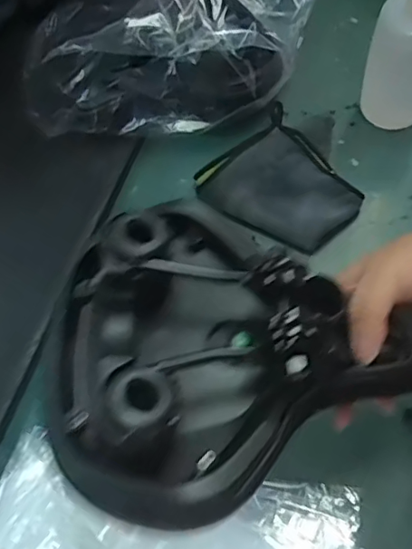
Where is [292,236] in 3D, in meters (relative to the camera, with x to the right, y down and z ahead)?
(0.093, -0.041, 0.590)

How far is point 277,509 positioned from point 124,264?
0.977ft

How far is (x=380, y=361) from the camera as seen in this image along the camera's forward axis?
1.108 ft

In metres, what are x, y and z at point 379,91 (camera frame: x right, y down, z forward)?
(0.200, -0.210, 0.622)

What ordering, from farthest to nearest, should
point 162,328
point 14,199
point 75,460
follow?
point 14,199 > point 162,328 > point 75,460

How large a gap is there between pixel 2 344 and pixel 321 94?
18.91 inches

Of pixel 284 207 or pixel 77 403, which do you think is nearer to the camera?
pixel 77 403

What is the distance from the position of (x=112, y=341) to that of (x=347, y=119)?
0.490 meters

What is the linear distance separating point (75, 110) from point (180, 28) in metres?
0.152

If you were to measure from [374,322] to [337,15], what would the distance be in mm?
560

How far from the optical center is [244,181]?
0.583 meters

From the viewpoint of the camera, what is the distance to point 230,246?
1.122 feet

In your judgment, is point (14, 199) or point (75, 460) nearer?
point (75, 460)

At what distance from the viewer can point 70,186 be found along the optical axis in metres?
0.658

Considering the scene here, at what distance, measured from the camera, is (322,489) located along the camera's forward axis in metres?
0.485

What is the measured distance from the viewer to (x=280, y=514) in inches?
18.77

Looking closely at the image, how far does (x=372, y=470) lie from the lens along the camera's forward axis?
48.9 centimetres

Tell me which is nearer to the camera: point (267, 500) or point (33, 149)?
point (267, 500)

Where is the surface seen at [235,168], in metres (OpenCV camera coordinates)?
(0.032, -0.113, 0.583)

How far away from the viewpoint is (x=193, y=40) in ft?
1.908

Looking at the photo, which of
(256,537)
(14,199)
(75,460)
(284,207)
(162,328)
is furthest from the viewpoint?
(14,199)

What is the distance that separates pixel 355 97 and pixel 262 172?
0.199 meters

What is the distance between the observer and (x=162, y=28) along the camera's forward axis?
0.582m
